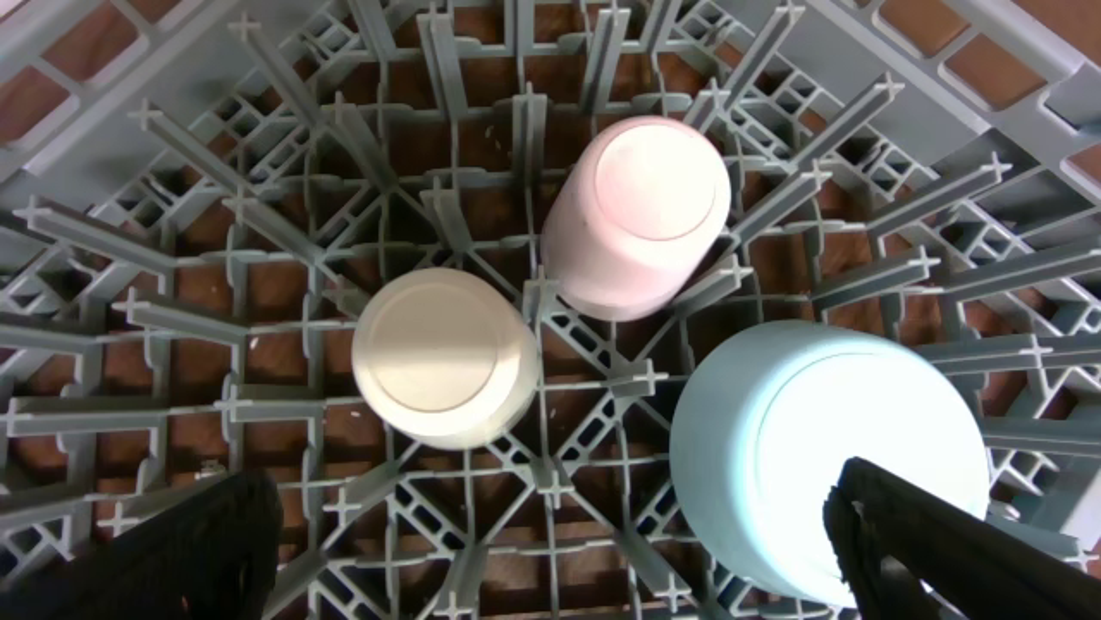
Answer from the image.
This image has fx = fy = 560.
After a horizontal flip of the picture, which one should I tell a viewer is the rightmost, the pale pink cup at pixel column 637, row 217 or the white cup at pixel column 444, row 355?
The white cup
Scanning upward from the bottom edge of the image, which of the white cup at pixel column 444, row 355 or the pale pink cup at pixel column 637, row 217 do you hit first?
The white cup
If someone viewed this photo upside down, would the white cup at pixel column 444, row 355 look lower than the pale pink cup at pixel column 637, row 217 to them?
No
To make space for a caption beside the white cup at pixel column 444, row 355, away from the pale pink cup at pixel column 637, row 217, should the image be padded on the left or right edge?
Left
